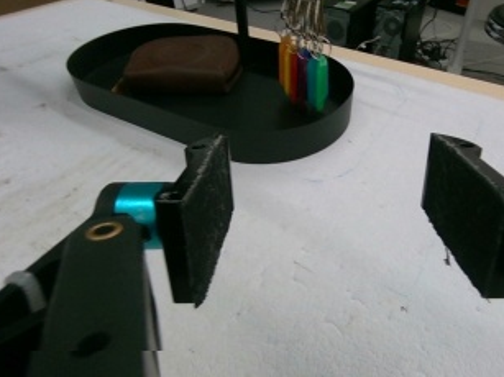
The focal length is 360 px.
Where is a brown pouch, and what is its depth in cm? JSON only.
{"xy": [178, 64], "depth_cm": 34.1}
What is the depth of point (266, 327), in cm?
17.9
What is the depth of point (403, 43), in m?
1.630
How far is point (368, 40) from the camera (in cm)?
164.9
